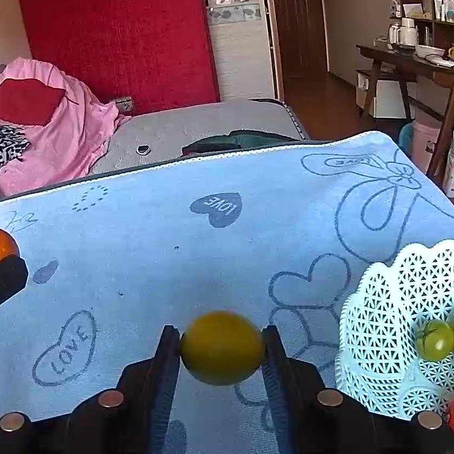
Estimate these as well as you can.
> Compute the depth of the white lattice fruit basket in camera coordinates. (in cm) A rough figure will do. Return JSON.
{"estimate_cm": 21}
> Compute the depth of the yellow-green tomato in camera coordinates. (in cm) A rough figure will do. Return JSON.
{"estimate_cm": 11}
> How much is the distance from the yellow-green tomato @ column 222, row 348 to the white lattice fruit basket @ column 411, row 310? (in cm) A rough figure will do. Return JSON.
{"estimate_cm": 17}
> Determine the physical width of the yellow-green tomato. (in cm) A rough figure will do. Return JSON.
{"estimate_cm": 3}
